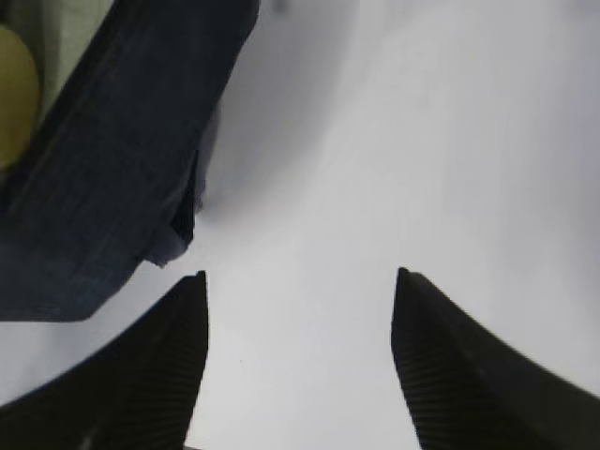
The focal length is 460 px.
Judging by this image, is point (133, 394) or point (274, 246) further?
point (274, 246)

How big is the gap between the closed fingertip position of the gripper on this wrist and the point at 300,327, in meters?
0.176

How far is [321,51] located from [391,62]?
4.0 cm

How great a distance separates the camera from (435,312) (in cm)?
9.5

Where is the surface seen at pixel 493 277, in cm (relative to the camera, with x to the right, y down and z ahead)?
(10.6, 3.9, 25.7)

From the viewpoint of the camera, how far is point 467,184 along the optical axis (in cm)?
25.2

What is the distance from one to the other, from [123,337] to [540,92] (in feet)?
0.760

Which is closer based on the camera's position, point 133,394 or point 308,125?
point 133,394

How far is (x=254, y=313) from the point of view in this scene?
29.6 cm

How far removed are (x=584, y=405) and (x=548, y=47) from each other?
0.218 meters

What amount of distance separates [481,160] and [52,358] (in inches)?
12.80

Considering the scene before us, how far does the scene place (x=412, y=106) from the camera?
0.253 metres

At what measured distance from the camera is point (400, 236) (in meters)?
0.265

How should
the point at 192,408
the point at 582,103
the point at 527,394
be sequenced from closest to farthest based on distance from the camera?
1. the point at 527,394
2. the point at 192,408
3. the point at 582,103

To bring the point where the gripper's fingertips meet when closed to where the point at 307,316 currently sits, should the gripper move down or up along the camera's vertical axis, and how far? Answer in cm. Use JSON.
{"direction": "down", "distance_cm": 4.2}

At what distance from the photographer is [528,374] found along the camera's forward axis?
7.5 cm

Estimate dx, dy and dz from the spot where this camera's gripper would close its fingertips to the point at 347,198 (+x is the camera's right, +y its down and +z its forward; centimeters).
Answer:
(2.8, -3.1, 14.8)

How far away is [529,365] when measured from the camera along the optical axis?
0.078 meters

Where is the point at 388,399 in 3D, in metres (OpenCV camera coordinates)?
(0.053, 0.117, 0.283)

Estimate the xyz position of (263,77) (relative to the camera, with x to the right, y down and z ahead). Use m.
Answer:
(-0.022, -0.077, 0.271)

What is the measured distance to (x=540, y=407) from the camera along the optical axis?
0.065m

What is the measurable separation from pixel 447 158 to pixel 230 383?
0.654 ft

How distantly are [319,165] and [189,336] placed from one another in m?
0.179

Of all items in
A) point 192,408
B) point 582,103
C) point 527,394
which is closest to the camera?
point 527,394

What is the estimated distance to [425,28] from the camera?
0.247 meters

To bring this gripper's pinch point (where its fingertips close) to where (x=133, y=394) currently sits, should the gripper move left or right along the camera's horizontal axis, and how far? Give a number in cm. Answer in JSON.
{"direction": "left", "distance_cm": 2.5}

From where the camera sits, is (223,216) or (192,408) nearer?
(192,408)
